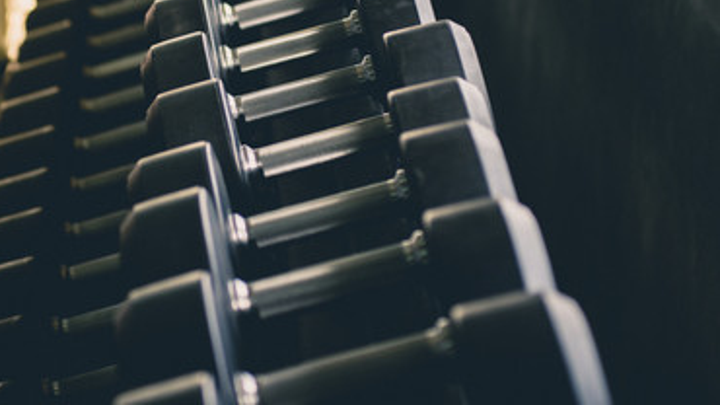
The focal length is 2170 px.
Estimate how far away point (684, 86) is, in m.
1.360
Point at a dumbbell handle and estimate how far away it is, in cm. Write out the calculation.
Position in the image: (329, 279)
Edge pixels: (232, 304), (427, 252)
Size in pixels = sqrt((427 - 232)**2 + (304 - 252)**2) = 202 px
Real size ~ 12.5 cm
Distance = focal length * real size / size in pixels = 2170 * 12.5 / 202 = 134.3 cm
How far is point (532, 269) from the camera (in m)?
1.192
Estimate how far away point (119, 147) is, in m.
1.896
